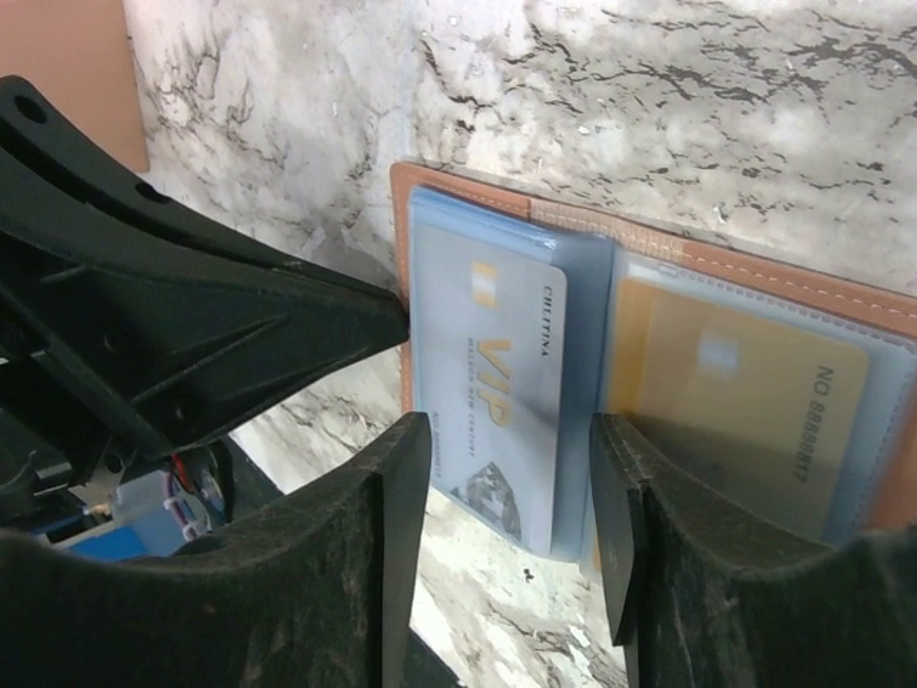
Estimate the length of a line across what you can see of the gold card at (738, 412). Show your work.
Physical size ~ 5.2 cm
Opposite edges: (611, 375), (845, 444)
Apparent size = sqrt((845 - 611)**2 + (444 - 375)**2) = 244 px
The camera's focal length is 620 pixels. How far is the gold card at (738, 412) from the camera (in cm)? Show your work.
Depth = focal length * physical size / apparent size = 620 * 5.2 / 244 = 13.2 cm
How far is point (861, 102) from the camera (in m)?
0.103
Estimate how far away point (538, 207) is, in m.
0.155
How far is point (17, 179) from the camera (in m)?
0.144
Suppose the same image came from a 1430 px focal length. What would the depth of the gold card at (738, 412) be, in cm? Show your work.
Depth = focal length * physical size / apparent size = 1430 * 5.2 / 244 = 30.5 cm
